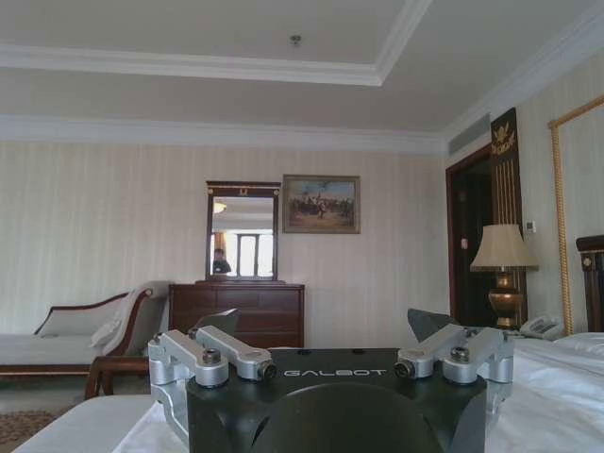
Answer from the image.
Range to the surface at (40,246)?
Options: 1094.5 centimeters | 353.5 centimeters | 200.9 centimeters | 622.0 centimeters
353.5 centimeters
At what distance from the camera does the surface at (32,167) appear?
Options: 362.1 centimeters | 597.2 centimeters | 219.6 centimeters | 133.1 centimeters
362.1 centimeters
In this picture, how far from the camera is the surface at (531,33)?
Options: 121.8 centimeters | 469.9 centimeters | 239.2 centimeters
239.2 centimeters
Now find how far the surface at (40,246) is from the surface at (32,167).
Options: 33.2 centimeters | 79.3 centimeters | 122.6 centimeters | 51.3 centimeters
79.3 centimeters
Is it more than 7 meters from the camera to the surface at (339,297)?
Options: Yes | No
No
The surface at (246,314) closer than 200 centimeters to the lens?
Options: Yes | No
No
